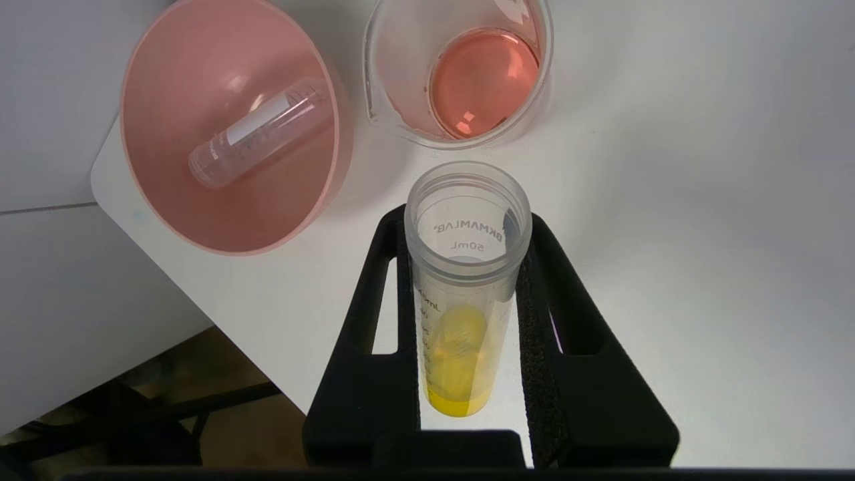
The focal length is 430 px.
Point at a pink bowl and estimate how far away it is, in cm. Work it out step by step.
Position in the image: (224, 51)
Opposite edges: (140, 189), (320, 57)
Size in the image = sqrt((320 - 140)**2 + (189 - 57)**2) = 223 px
Physical size ~ 14.2 cm
Distance from the camera = focal length * physical size / size in the image = 430 * 14.2 / 223 = 27.4 cm
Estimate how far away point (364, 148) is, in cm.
32.3
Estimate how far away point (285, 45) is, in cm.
27.2
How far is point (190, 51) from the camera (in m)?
0.268
